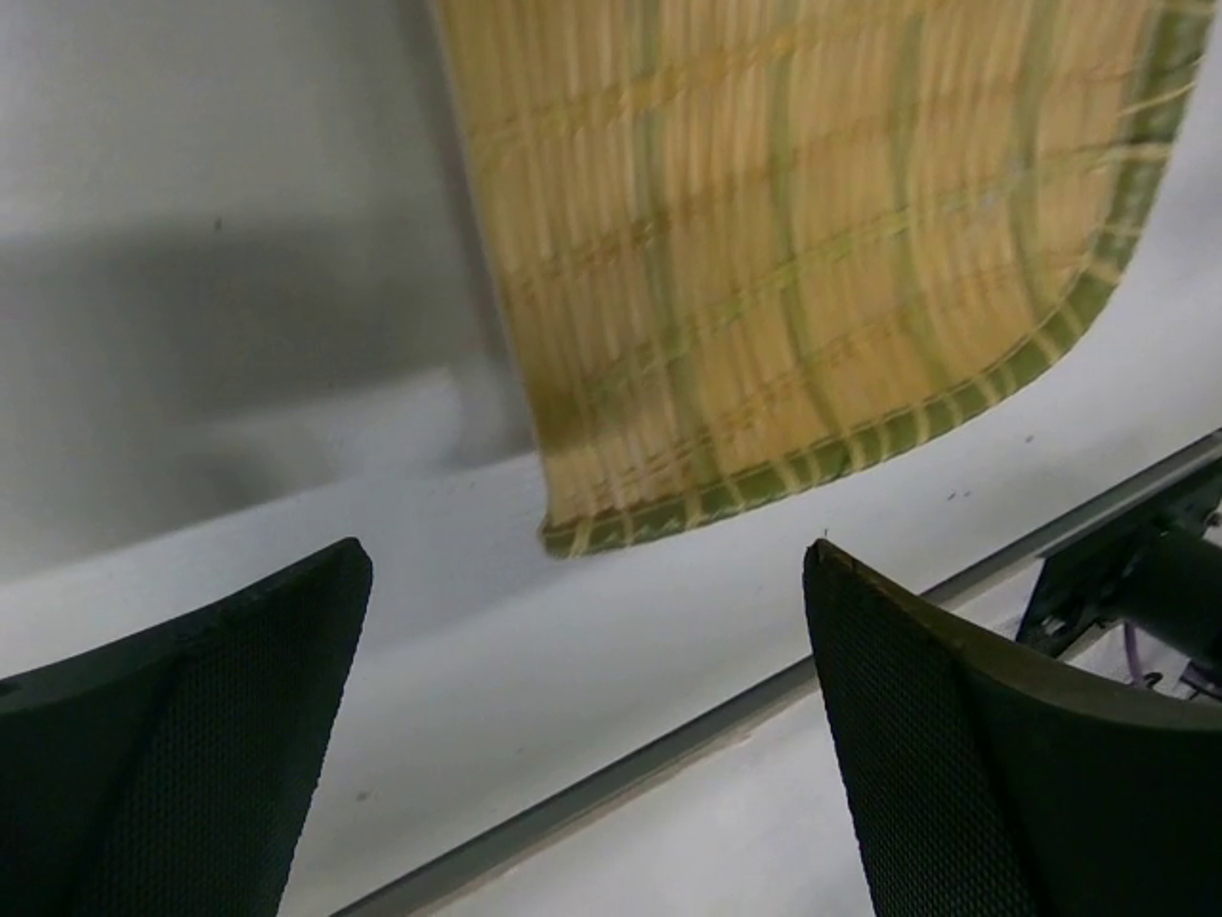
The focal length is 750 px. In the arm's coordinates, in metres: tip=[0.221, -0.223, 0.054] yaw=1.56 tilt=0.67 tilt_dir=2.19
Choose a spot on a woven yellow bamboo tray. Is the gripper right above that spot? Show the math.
Woven yellow bamboo tray: pixel (795, 230)
Where the gripper would land: (488, 458)
Error right in the image ≈ 0.079 m
Error up in the image ≈ 0.048 m
Image right, in the arm's axes = (cos(yaw), sin(yaw)) = (cos(1.56), sin(1.56)) = (0.011, 1.000)
Image up, in the arm's axes = (-sin(yaw), cos(yaw)) = (-1.000, 0.011)
Move = error right * image right + error up * image up = 0.079 * (0.011, 1.000) + 0.048 * (-1.000, 0.011) = (-0.047, 0.080) m
New position = tip + move = (0.221, -0.223) + (-0.047, 0.080) = (0.174, -0.143) m
Distance to move = sqrt((-0.047)^2 + 0.080^2) = 0.093 m
Lined up (within 0.02 m)? 0.093 >= 0.02, so no
